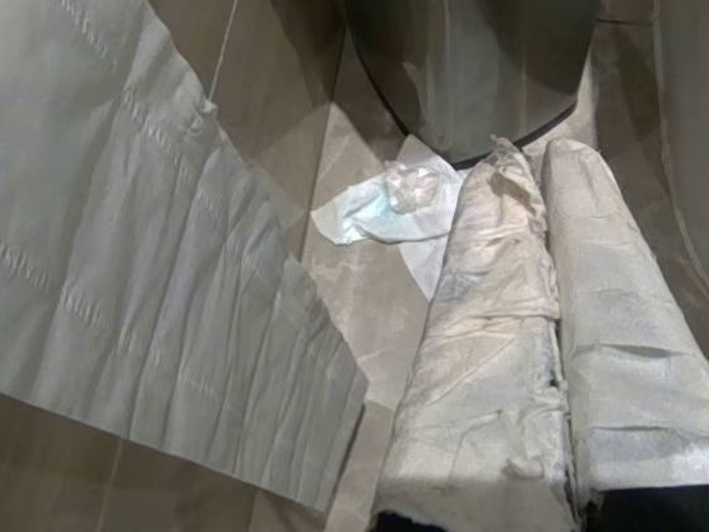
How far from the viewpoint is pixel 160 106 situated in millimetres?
235

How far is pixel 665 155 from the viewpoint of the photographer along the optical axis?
810mm

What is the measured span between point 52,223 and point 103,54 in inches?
1.65

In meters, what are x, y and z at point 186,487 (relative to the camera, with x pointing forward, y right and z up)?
(0.570, -0.106, -0.143)

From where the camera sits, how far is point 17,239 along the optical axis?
0.192m

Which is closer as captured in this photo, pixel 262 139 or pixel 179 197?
pixel 179 197

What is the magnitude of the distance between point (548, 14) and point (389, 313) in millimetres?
310

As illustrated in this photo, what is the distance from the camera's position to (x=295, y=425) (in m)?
0.467

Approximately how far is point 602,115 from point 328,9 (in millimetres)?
299

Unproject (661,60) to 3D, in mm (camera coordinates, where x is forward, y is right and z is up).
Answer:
(818, 318, 213)

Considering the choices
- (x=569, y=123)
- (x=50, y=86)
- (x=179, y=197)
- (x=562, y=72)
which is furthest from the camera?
(x=569, y=123)

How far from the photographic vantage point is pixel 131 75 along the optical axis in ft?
0.715

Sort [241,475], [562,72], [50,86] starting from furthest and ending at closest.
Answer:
1. [562,72]
2. [241,475]
3. [50,86]

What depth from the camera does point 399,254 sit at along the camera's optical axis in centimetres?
79.8

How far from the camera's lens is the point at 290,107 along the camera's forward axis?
0.725 m

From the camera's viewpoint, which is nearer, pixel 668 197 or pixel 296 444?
pixel 296 444

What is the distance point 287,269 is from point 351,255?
0.428 m

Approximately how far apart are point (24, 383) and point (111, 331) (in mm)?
38

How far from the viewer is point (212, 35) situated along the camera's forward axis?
1.764 ft

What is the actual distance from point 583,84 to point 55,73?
2.435 feet

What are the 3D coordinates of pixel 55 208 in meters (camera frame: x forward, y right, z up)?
(0.202, -0.068, 0.014)

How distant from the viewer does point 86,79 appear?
20.2 cm

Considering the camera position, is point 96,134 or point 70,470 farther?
point 70,470
